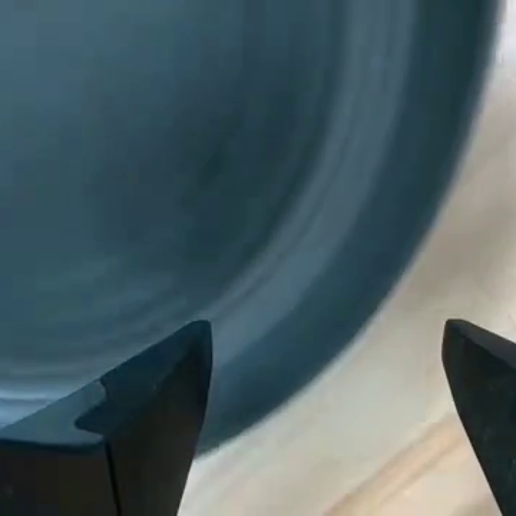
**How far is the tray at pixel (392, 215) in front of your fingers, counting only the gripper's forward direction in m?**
0.036 meters.

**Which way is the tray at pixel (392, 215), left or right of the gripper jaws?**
Right.

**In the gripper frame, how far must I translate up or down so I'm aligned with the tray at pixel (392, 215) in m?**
Up by 0.022 meters.

